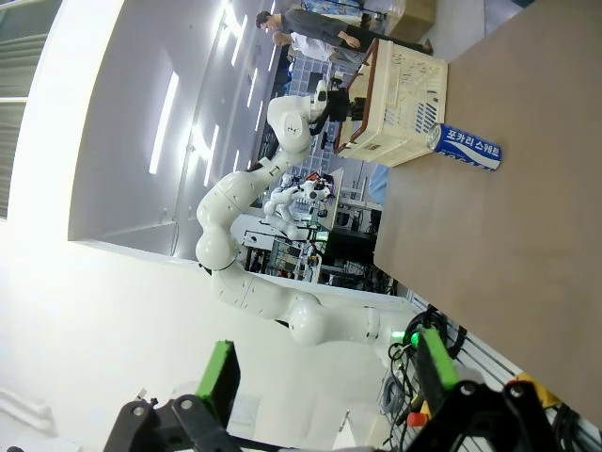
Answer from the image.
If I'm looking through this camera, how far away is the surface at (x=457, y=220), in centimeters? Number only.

62.7

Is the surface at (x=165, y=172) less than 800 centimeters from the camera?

yes

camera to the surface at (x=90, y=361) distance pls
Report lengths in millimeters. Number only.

1874

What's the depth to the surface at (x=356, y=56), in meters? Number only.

2.945

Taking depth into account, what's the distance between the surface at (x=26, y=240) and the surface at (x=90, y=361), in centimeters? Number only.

92.0

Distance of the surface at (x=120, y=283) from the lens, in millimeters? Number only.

1827

